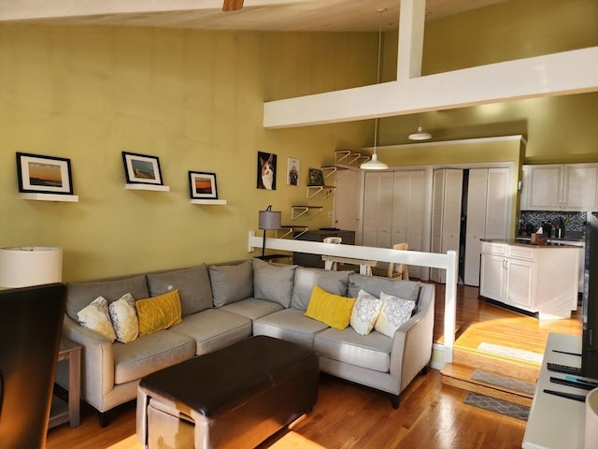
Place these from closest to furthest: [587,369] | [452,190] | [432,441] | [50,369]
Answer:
[50,369], [587,369], [432,441], [452,190]

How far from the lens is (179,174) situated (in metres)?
3.97

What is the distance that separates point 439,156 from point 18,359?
22.1 ft

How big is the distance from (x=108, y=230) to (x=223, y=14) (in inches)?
89.2

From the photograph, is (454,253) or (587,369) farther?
(454,253)

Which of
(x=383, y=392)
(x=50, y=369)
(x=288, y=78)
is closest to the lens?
(x=50, y=369)

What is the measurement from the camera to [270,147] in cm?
506

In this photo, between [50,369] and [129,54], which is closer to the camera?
[50,369]

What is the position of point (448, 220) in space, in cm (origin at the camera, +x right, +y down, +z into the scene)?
(261, -7, 671)

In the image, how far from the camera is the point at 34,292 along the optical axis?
39.3 inches

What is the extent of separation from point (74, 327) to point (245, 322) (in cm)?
139

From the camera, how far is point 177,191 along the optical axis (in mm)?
3957

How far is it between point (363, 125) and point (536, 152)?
3.01 meters

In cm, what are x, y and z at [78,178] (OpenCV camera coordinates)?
(-181, -38, 317)

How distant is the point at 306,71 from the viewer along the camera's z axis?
550 cm

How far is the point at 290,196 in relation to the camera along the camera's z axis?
550cm

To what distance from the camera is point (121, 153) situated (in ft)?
11.3

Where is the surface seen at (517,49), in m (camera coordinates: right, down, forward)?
(3.57, -2.87, 6.31)

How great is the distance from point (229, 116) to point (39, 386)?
12.5 ft

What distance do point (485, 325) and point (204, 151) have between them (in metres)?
3.68

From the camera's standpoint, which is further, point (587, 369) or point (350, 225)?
point (350, 225)

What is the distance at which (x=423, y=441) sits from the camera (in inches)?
98.1

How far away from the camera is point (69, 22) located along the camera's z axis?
299 cm
